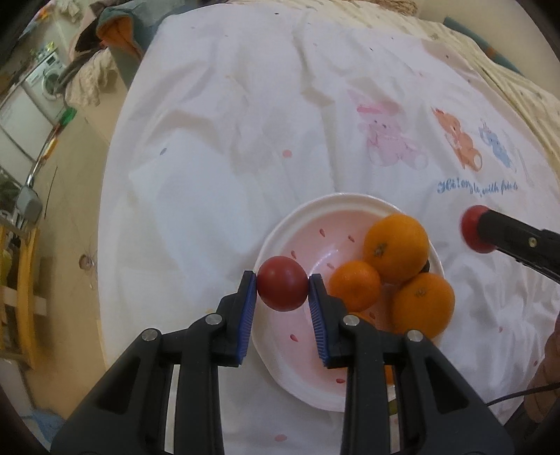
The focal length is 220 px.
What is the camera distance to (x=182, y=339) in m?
0.068

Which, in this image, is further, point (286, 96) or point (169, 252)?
point (286, 96)

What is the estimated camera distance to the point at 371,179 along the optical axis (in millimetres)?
227

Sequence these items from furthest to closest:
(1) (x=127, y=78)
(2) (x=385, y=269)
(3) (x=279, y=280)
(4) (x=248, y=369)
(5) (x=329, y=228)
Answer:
1. (1) (x=127, y=78)
2. (5) (x=329, y=228)
3. (2) (x=385, y=269)
4. (4) (x=248, y=369)
5. (3) (x=279, y=280)

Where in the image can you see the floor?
(70, 217)

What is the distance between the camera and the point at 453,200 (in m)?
0.209

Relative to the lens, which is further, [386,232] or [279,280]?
[386,232]

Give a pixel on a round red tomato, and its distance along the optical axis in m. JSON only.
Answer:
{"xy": [282, 288], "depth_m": 0.109}

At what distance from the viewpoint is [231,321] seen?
7.7cm

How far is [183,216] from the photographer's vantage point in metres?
0.179

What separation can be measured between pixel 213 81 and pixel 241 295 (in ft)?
0.992

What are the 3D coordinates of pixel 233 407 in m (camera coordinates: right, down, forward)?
(-0.038, 0.143, 0.120)

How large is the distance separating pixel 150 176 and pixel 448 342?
1.214 ft

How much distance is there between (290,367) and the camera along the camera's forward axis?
136mm

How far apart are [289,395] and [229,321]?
115mm

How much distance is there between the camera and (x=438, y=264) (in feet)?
0.590

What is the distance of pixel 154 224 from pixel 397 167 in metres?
0.275

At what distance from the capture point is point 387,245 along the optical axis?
0.158 metres

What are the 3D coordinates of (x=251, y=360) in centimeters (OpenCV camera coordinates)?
(-2.2, 10.2, 13.7)
